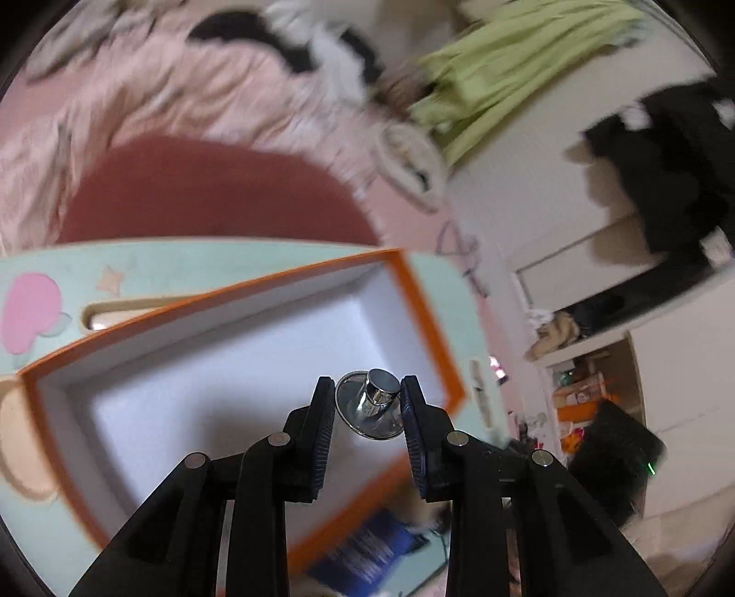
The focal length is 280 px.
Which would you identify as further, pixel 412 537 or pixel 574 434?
pixel 574 434

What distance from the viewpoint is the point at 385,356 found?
0.243 m

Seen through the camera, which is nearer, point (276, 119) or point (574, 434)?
point (276, 119)

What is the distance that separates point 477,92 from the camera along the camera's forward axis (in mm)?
612

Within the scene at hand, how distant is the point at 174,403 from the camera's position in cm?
13.1

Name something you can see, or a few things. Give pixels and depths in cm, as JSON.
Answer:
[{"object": "shiny round metal knobbed lid", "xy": [370, 406], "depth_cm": 11.9}, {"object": "orange-walled white-lined box", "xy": [426, 321], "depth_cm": 21.2}]

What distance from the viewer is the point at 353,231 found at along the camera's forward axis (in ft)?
0.941

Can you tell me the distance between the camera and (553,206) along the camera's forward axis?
0.679 meters

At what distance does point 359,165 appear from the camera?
490mm

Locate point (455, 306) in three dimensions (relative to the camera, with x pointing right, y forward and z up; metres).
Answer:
(0.115, 0.359, 0.007)

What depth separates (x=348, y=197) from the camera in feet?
0.996

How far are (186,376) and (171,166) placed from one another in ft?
0.561

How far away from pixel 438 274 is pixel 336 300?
17.9 cm

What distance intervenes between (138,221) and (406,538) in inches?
12.20

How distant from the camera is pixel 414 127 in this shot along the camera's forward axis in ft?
2.454

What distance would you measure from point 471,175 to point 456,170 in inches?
2.64

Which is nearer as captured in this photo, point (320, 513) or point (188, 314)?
point (188, 314)

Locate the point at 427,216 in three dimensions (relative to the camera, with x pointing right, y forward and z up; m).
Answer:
(0.177, 0.781, 0.278)
